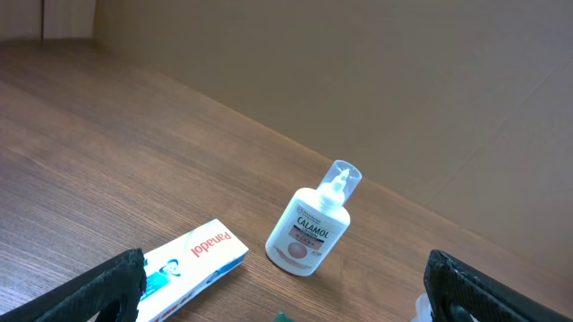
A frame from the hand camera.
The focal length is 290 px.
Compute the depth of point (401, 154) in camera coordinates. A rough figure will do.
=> 0.60 m
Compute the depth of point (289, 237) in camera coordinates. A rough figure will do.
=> 0.30 m
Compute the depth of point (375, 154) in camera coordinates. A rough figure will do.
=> 0.61 m
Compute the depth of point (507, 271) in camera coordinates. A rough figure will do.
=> 0.55 m
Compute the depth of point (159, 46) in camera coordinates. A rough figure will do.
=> 0.61 m
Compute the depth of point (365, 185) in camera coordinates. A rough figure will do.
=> 0.60 m
